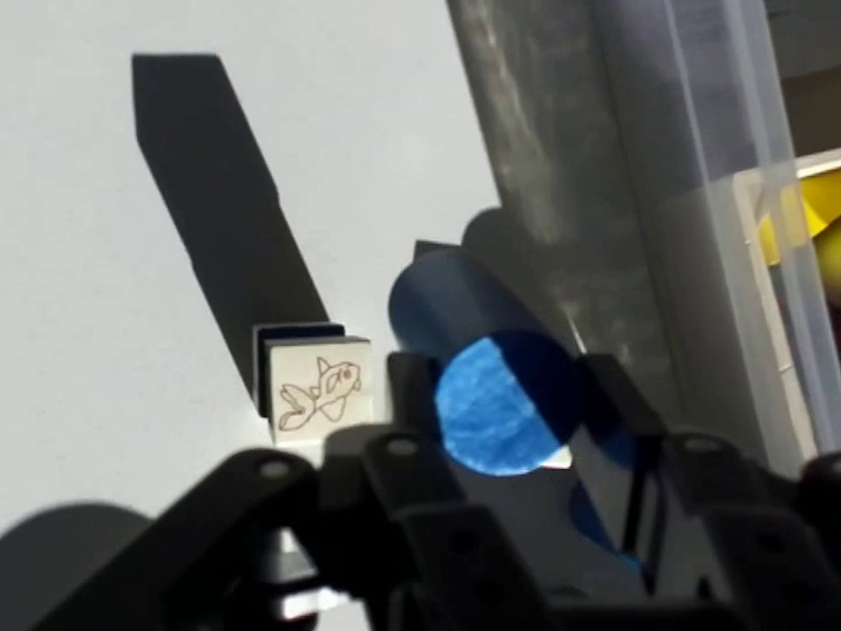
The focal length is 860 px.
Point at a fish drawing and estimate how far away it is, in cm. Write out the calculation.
Position in the image: (339, 378)
Edges: (279, 394), (351, 394)
Apparent size = 351 - 279 = 72 px
Real size ≈ 2.1 cm
Distance = focal length · real size / apparent size = 860 · 2.1 / 72 = 25.1 cm
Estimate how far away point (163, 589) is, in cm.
9.5
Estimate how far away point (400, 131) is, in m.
0.312
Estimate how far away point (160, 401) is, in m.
0.303
